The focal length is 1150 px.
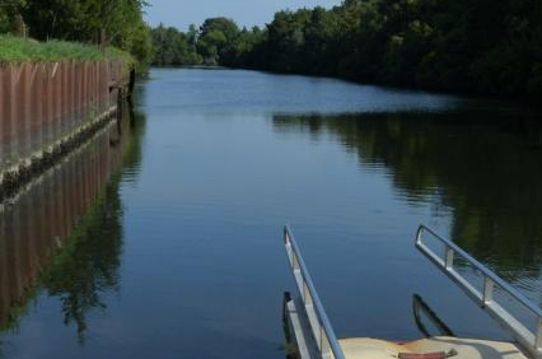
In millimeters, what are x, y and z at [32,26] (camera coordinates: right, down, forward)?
(-11187, -7168, 55477)

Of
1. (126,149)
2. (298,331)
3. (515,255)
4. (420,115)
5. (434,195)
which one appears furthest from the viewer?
(420,115)

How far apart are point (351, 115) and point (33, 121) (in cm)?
3031

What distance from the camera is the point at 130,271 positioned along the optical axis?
1636 cm

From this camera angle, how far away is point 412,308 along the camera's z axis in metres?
14.4

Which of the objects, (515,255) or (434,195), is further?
(434,195)

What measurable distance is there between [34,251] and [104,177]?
405 inches

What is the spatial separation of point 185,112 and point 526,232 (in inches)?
1485

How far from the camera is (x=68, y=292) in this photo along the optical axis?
15040 millimetres

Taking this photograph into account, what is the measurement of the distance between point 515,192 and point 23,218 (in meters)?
11.0

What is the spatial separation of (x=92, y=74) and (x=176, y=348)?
32.8 m

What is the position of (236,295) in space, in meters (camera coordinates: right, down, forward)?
(-0.45, 1.49, 14.77)

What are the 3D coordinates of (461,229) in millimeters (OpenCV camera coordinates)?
(3421, 901, 20627)

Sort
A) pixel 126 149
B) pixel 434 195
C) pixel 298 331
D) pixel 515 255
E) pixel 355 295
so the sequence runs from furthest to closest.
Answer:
pixel 126 149
pixel 434 195
pixel 515 255
pixel 355 295
pixel 298 331

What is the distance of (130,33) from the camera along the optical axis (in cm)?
7882

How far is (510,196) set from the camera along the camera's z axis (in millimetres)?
25150

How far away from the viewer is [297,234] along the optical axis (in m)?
19.8

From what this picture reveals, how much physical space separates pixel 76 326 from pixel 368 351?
4.29 metres

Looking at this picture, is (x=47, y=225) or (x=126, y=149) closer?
(x=47, y=225)

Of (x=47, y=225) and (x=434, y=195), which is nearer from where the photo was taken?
(x=47, y=225)

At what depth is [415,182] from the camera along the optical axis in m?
27.7

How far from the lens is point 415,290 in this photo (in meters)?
15.4

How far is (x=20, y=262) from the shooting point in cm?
1702
